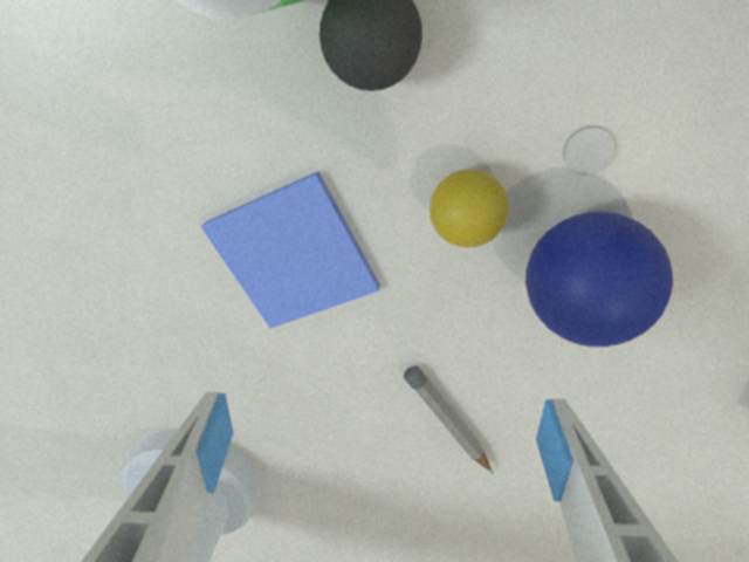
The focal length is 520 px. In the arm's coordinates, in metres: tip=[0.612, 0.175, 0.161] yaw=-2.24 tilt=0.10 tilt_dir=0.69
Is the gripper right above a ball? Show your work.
Ball: pixel (468, 207)
Going straight down, the gripper lands at: (412, 225)
Offset right in the image ~ 0.023 m
Offset up in the image ~ 0.024 m
Image right, in the arm's axes = (cos(yaw), sin(yaw)) = (cos(-2.24), sin(-2.24)) = (-0.620, -0.784)
Image up, in the arm's axes = (-sin(yaw), cos(yaw)) = (0.784, -0.620)
Move = offset right * image right + offset up * image up = 0.023 * (-0.620, -0.784) + 0.024 * (0.784, -0.620) = (0.005, -0.033) m
Target = tip + move = (0.612, 0.175) + (0.005, -0.033) = (0.617, 0.142) m
Length of the move = sqrt(0.005**2 + (-0.033)**2) = 0.033 m
Lined up (within 0.02 m)? 0.033 >= 0.02, so no
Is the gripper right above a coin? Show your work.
Coin: pixel (589, 150)
Going straight down, the gripper lands at: (412, 225)
Offset right in the image ~ 0.072 m
Offset up in the image ~ 0.041 m
Image right, in the arm's axes = (cos(yaw), sin(yaw)) = (cos(-2.24), sin(-2.24)) = (-0.620, -0.784)
Image up, in the arm's axes = (-sin(yaw), cos(yaw)) = (0.784, -0.620)
Move = offset right * image right + offset up * image up = 0.072 * (-0.620, -0.784) + 0.041 * (0.784, -0.620) = (-0.012, -0.082) m
Target = tip + move = (0.612, 0.175) + (-0.012, -0.082) = (0.600, 0.093) m
Length of the move = sqrt((-0.012)**2 + (-0.082)**2) = 0.083 m
Lined up (within 0.02 m)? 0.083 >= 0.02, so no
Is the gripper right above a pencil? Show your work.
Pencil: pixel (446, 415)
Going straight down, the gripper lands at: (412, 225)
Offset right in the image ~ 0.025 m
Offset up in the image ~ -0.112 m
Image right, in the arm's axes = (cos(yaw), sin(yaw)) = (cos(-2.24), sin(-2.24)) = (-0.620, -0.784)
Image up, in the arm's axes = (-sin(yaw), cos(yaw)) = (0.784, -0.620)
Move = offset right * image right + offset up * image up = 0.025 * (-0.620, -0.784) + (-0.112) * (0.784, -0.620) = (-0.103, 0.050) m
Target = tip + move = (0.612, 0.175) + (-0.103, 0.050) = (0.509, 0.225) m
Length of the move = sqrt((-0.103)**2 + 0.050**2) = 0.114 m
Lined up (within 0.02 m)? 0.114 >= 0.02, so no
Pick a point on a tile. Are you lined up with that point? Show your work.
Tile: pixel (293, 252)
Going straight down, the gripper lands at: (412, 225)
Offset right in the image ~ -0.057 m
Offset up in the image ~ -0.015 m
Image right, in the arm's axes = (cos(yaw), sin(yaw)) = (cos(-2.24), sin(-2.24)) = (-0.620, -0.784)
Image up, in the arm's axes = (-sin(yaw), cos(yaw)) = (0.784, -0.620)
Move = offset right * image right + offset up * image up = -0.057 * (-0.620, -0.784) + (-0.015) * (0.784, -0.620) = (0.024, 0.054) m
Target = tip + move = (0.612, 0.175) + (0.024, 0.054) = (0.636, 0.229) m
Length of the move = sqrt(0.024**2 + 0.054**2) = 0.059 m
Lined up (within 0.02 m)? 0.059 >= 0.02, so no
